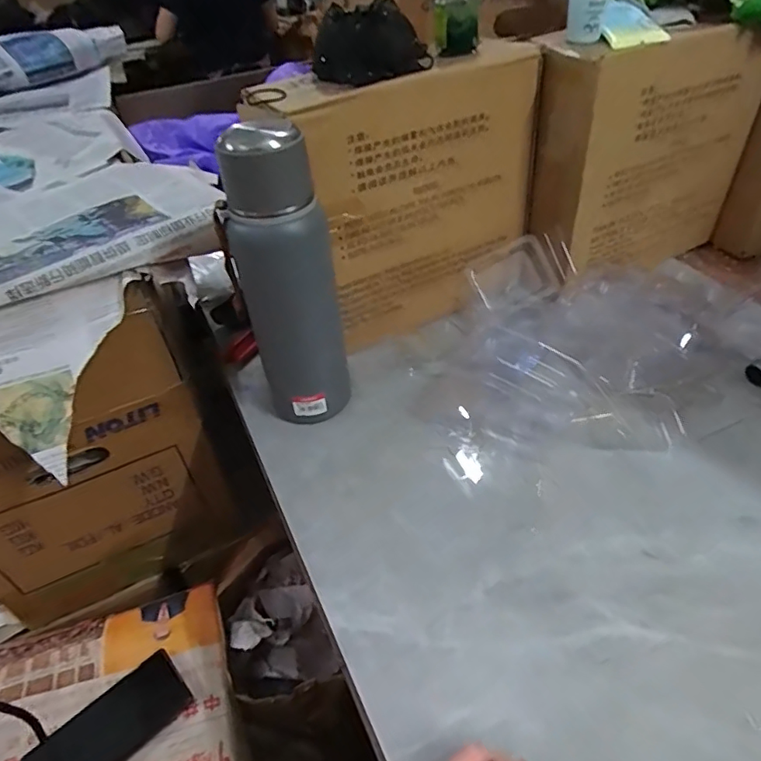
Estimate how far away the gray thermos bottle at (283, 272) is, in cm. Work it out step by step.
Endpoints: (245, 121), (326, 420)
Real span ≈ 27.9 cm
Span in the image = sqrt((326 - 245)^2 + (420 - 121)^2) = 310 px
Focal length ≈ 550 px
Distance from the camera = focal length * real span / span in the image = 550 * 27.9 / 310 = 49.5 cm
